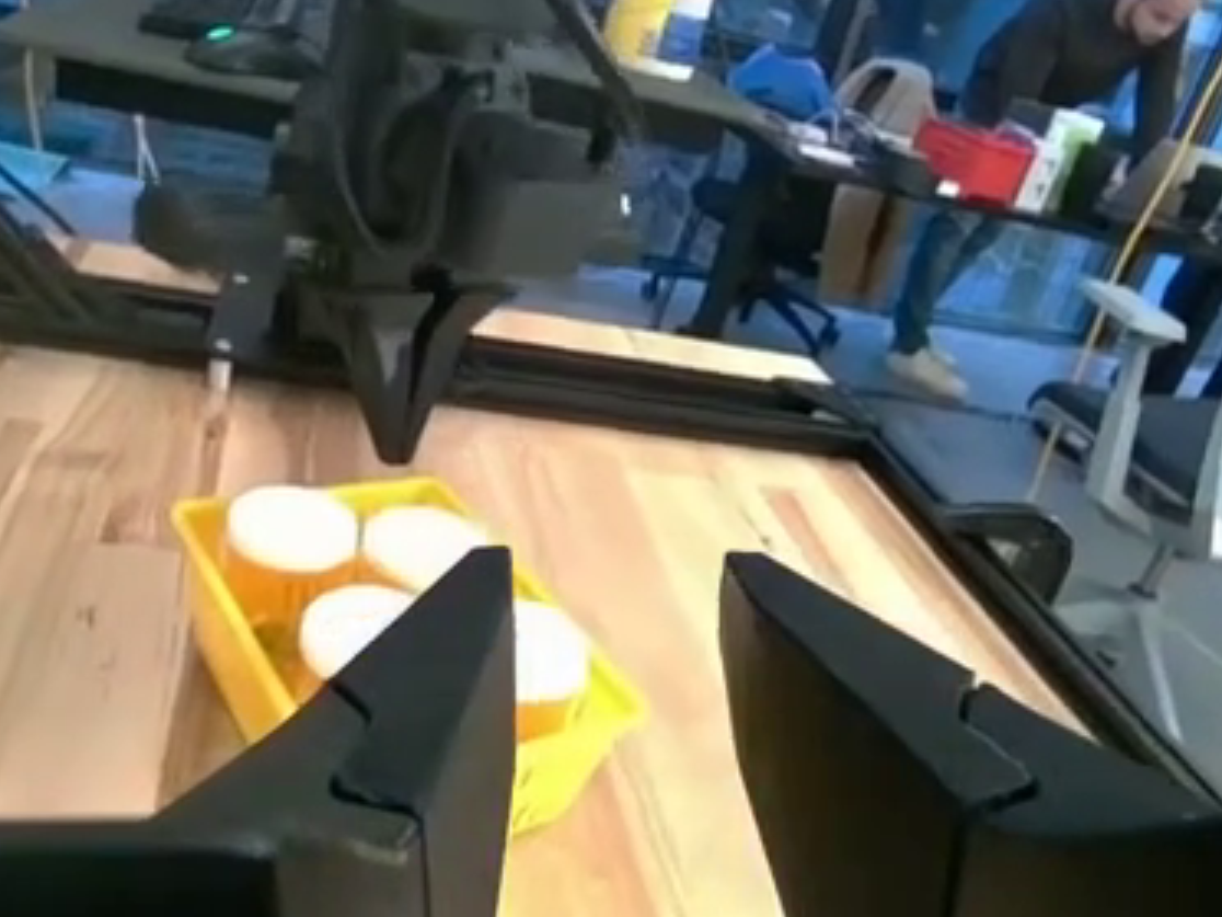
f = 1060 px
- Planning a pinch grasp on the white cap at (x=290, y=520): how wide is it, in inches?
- The white cap at (x=290, y=520): about 1.7 in.
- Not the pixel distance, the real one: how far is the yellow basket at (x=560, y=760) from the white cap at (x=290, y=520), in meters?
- About 0.123 m, straight-line.
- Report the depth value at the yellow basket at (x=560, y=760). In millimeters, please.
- The depth is 338 mm.
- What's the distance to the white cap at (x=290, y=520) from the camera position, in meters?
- 0.370 m from the camera.
